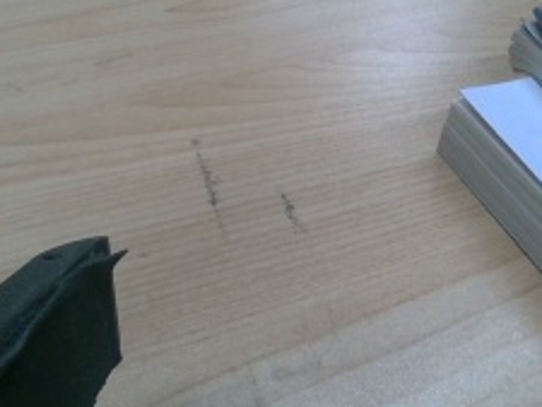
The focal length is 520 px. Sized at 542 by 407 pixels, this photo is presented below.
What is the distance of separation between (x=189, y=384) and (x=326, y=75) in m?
0.125

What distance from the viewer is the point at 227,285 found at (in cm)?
14.3

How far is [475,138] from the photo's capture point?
6.09 inches

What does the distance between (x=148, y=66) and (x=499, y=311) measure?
0.151 m

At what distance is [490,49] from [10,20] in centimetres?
19.7

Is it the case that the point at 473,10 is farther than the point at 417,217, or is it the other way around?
the point at 473,10

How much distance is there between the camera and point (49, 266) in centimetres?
7.9

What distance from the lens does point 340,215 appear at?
0.518 ft

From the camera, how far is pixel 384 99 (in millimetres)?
191

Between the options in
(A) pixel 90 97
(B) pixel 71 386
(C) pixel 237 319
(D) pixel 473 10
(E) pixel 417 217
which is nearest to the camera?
(B) pixel 71 386

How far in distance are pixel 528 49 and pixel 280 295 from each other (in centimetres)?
11.1

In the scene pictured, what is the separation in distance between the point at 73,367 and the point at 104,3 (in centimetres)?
19.4

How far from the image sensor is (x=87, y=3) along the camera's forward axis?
23.1 cm

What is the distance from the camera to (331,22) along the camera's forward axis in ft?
0.727

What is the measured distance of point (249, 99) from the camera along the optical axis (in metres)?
0.191

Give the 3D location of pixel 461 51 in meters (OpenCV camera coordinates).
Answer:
(0.076, -0.061, 0.210)

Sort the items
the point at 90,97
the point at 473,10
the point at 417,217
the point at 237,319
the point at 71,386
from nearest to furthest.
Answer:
the point at 71,386 < the point at 237,319 < the point at 417,217 < the point at 90,97 < the point at 473,10

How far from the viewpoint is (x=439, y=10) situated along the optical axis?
0.747 ft

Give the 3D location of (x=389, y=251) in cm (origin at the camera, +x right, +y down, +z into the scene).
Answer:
(3.4, 1.4, 15.0)

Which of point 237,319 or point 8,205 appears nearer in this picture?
point 237,319

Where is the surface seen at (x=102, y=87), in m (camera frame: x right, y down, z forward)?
(-0.062, -0.042, 0.196)

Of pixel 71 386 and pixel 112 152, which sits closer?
pixel 71 386

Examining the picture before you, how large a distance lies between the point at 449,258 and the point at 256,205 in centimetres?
5.9
